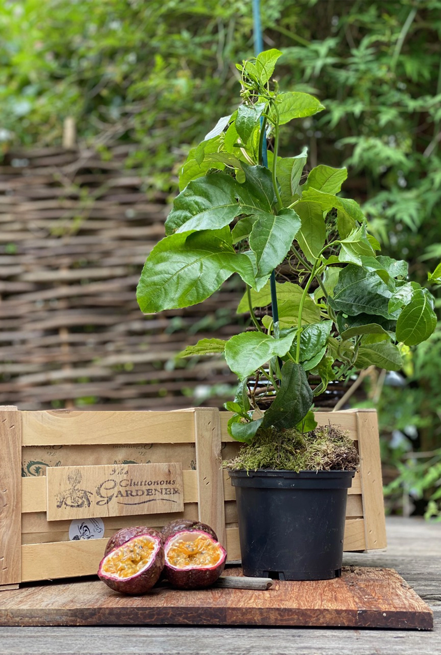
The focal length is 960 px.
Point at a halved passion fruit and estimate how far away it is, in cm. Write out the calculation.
Position in the image: (133, 564)
Opposite edges: (106, 583), (161, 545)
Apparent size = sqrt((161 - 106)^2 + (583 - 545)^2) = 67 px
True size: about 6.5 cm
Depth = focal length * true size / apparent size = 960 * 6.5 / 67 = 93.1 cm
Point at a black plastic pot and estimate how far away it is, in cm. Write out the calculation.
Position in the image: (291, 522)
Opposite edges: (245, 471), (338, 575)
Apparent size = sqrt((338 - 245)^2 + (575 - 471)^2) = 140 px
True size: about 13.9 cm
Depth = focal length * true size / apparent size = 960 * 13.9 / 140 = 95.3 cm
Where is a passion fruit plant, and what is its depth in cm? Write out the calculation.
Position in the image: (271, 236)
Opposite edges: (238, 66), (314, 426)
Apparent size = sqrt((314 - 238)^2 + (426 - 66)^2) = 368 px
True size: about 36.9 cm
Depth = focal length * true size / apparent size = 960 * 36.9 / 368 = 96.3 cm
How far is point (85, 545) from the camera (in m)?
1.01
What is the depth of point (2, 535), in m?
0.96
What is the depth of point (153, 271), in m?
0.94
